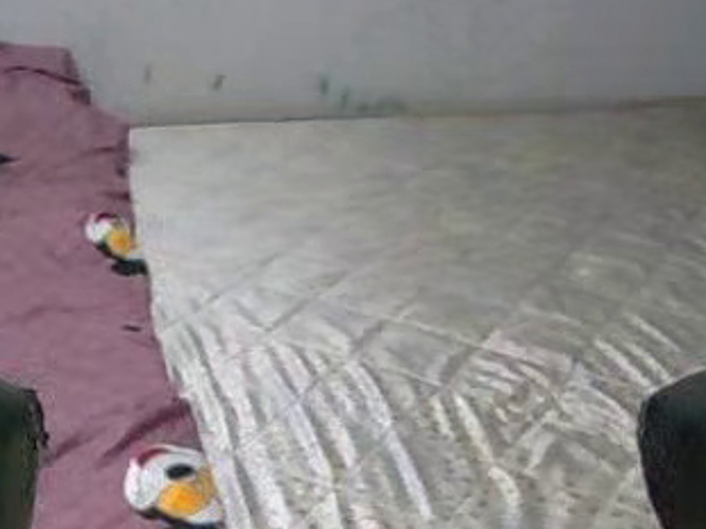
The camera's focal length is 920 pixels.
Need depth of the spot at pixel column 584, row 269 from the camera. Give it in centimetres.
109.6

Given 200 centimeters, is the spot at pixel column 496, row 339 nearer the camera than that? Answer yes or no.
yes

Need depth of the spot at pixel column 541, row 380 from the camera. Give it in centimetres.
86.2

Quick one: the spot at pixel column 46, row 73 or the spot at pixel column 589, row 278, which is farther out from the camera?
spot at pixel column 46, row 73

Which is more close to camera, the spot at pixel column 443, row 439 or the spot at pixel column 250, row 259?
spot at pixel column 443, row 439

